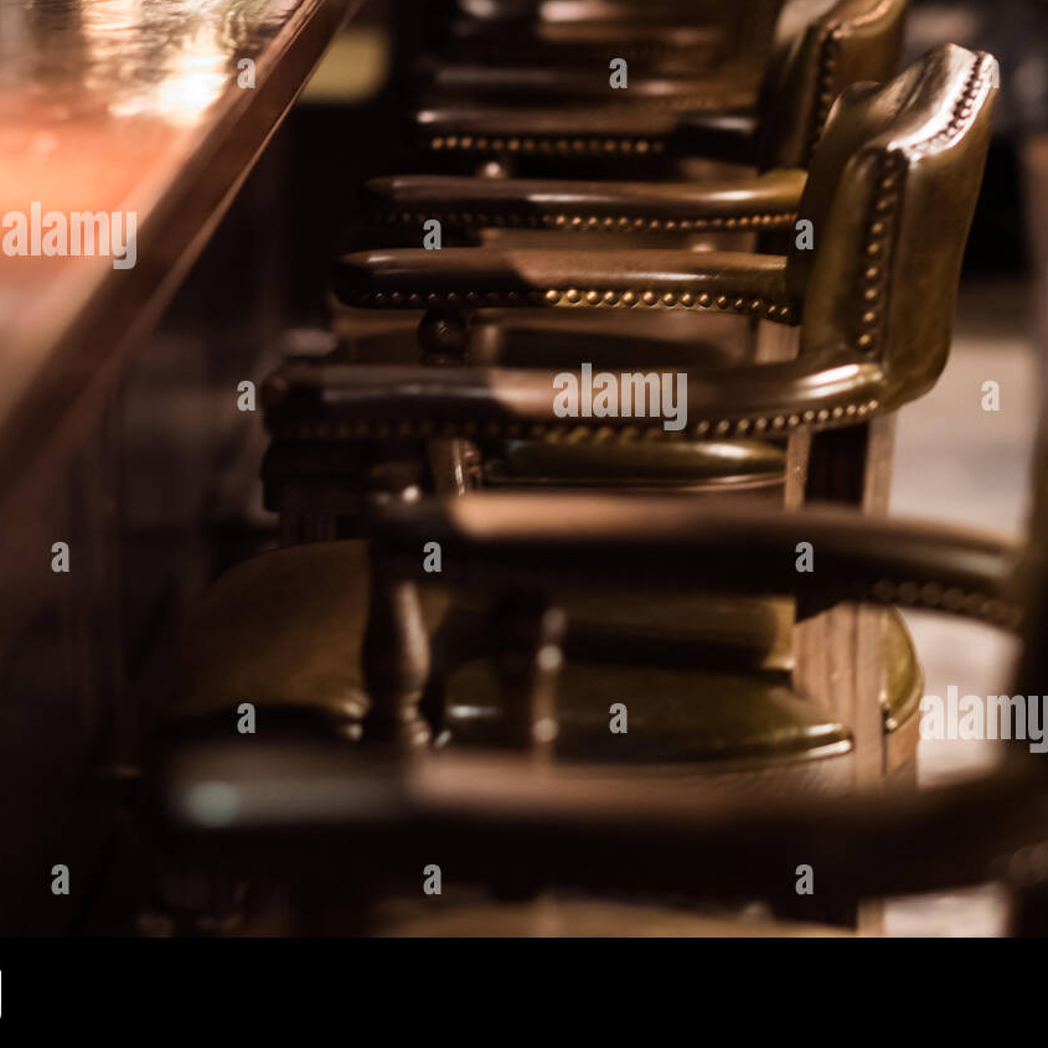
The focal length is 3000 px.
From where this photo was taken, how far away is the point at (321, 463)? I'd estimate 243.5 centimetres.
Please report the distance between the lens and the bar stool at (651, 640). Estimated at 207.7 centimetres.
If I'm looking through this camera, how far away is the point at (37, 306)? Close to 150.3 centimetres.
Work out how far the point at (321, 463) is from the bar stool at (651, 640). The distance is about 46.2 centimetres.
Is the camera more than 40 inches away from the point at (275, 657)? yep
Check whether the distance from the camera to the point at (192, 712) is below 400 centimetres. yep
